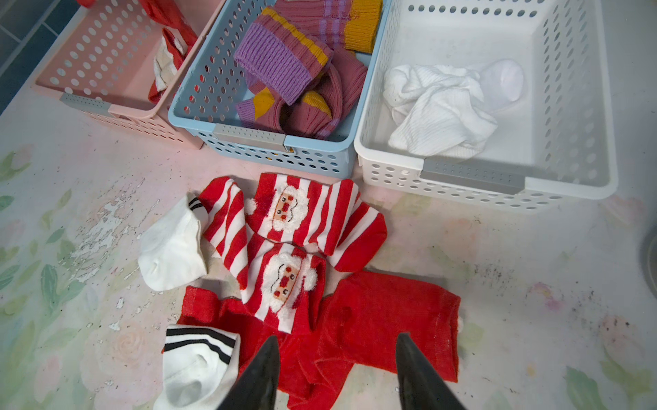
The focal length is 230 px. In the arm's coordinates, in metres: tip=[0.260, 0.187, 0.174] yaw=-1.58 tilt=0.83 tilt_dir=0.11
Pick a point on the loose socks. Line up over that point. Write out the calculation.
Loose socks: pixel (284, 213)
Spot straight below the gripper: (352, 321)
Error right in the image ≈ -0.082 m
Error up in the image ≈ 0.114 m
Image right, in the arm's axes = (cos(yaw), sin(yaw)) = (cos(-1.58), sin(-1.58)) = (-0.009, -1.000)
Image up, in the arm's axes = (-sin(yaw), cos(yaw)) = (1.000, -0.009)
Move = error right × image right + error up × image up = -0.082 × (-0.009, -1.000) + 0.114 × (1.000, -0.009) = (0.115, 0.081) m
Goal = tip + move = (0.260, 0.187) + (0.115, 0.081) = (0.375, 0.268) m
Distance to move = √(0.115² + 0.081²) = 0.141 m
Lined up before moving (within 0.02 m)? 0.141 ≥ 0.02, so no
